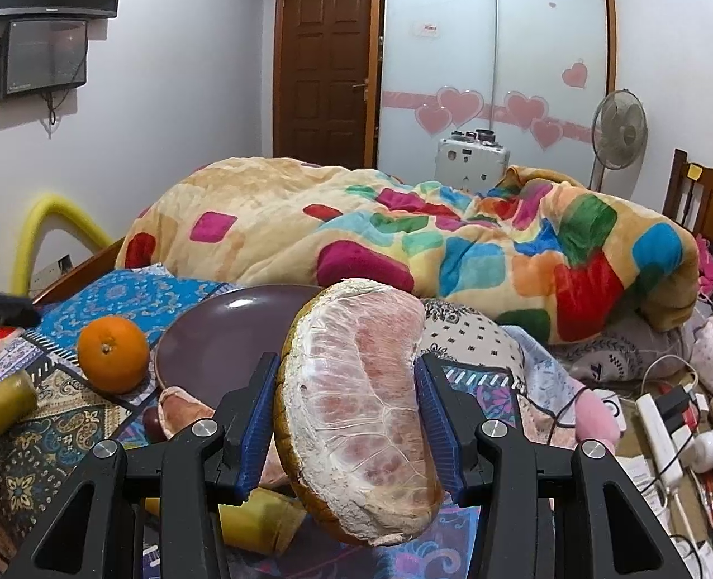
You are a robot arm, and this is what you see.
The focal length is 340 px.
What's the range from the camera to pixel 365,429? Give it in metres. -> 0.092
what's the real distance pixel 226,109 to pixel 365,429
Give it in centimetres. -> 250.6
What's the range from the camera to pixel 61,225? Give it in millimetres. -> 976
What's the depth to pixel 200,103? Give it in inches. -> 68.3
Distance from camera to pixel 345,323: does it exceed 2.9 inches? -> Yes
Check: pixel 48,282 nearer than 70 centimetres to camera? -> No
